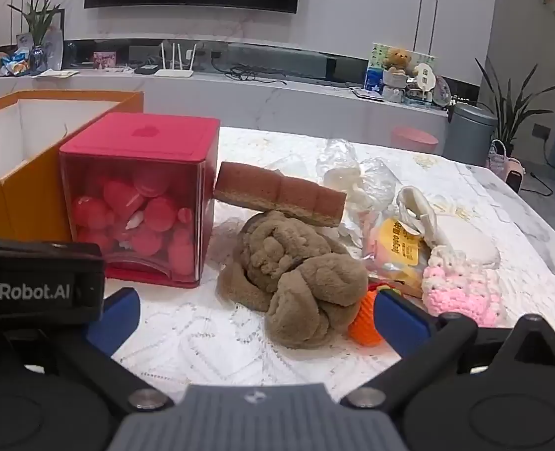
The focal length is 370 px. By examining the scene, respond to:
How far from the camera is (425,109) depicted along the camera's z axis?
1.80m

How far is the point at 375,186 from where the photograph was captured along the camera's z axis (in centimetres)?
43.0

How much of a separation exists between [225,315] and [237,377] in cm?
6.0

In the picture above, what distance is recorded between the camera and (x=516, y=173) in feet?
4.72

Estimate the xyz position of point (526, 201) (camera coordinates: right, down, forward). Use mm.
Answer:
(1411, -112, 1761)

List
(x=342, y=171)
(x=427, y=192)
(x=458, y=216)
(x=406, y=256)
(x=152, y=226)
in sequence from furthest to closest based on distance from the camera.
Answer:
(x=427, y=192)
(x=458, y=216)
(x=342, y=171)
(x=406, y=256)
(x=152, y=226)

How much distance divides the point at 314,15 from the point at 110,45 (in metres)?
1.18

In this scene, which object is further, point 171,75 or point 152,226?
point 171,75

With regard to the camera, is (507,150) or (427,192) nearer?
(427,192)

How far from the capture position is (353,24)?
1.77 metres

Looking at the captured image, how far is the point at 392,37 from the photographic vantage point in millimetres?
1806

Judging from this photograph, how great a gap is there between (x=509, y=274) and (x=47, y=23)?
2372mm

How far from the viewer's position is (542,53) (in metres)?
1.77

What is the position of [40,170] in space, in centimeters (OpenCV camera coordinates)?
(-18.3, -4.1, 24.5)

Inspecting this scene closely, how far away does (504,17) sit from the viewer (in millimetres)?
1685

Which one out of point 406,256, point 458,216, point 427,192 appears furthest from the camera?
point 427,192

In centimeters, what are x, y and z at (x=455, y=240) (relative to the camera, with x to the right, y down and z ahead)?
(21.4, 2.1, 41.5)

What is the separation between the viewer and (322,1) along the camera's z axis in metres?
1.71

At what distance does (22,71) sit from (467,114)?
97.04 inches

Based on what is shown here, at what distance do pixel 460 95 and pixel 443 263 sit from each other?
6.754 feet

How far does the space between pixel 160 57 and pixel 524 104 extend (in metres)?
2.14

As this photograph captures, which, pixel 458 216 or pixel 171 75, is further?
pixel 171 75

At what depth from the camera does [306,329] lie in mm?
259
